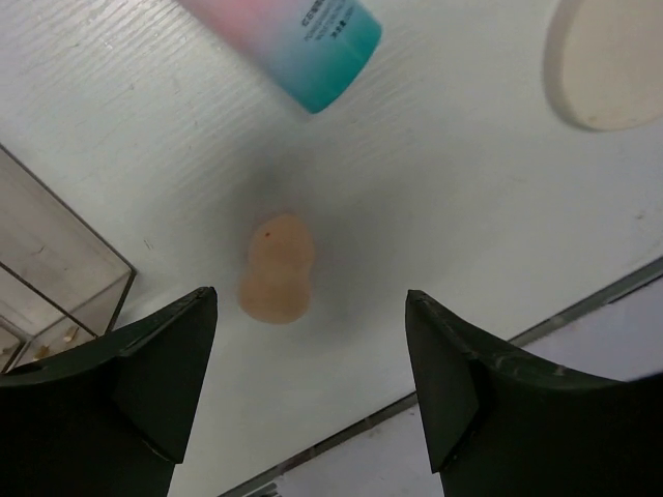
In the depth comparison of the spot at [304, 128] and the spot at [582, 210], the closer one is the spot at [304, 128].
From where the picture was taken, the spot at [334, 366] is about 28.1cm away.
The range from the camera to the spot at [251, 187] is 21.1cm.
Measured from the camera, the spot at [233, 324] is 25.0cm away.
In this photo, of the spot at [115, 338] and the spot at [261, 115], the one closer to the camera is the spot at [115, 338].
